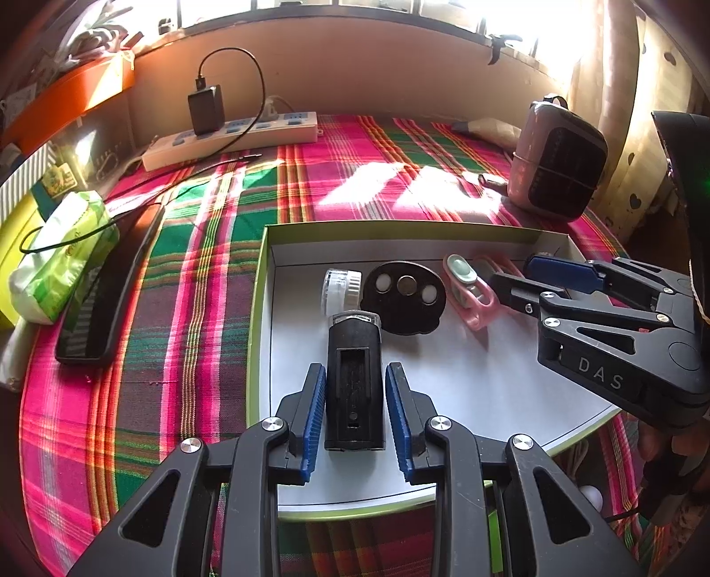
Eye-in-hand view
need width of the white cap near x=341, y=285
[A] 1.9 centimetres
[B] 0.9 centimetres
[A] 1.9 centimetres
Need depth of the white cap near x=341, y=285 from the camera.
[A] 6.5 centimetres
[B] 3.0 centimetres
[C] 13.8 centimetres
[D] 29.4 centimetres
[C] 13.8 centimetres
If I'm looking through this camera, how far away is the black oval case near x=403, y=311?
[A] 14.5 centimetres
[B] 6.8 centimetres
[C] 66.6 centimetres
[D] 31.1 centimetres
[A] 14.5 centimetres
